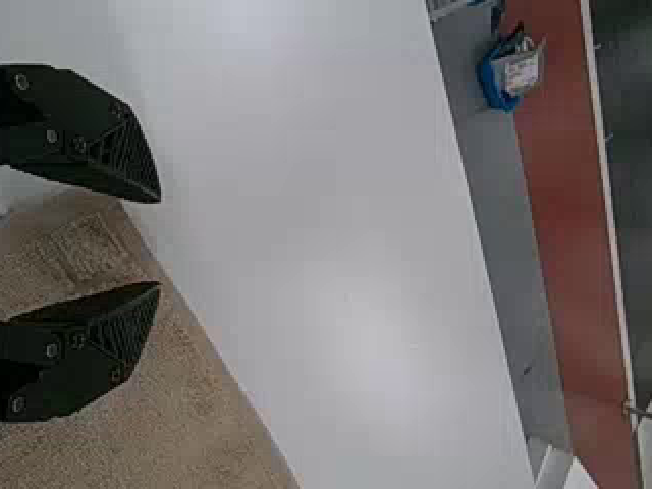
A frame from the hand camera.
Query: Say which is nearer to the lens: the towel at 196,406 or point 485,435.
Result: The towel at 196,406.
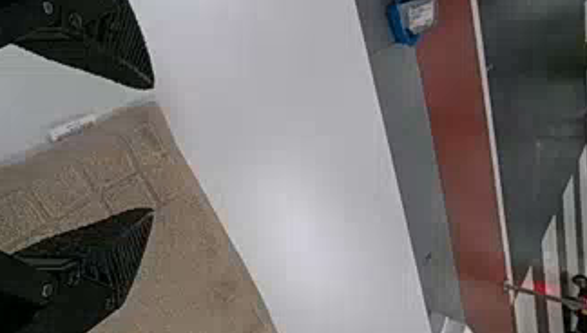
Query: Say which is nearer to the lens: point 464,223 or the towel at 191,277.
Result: The towel at 191,277.
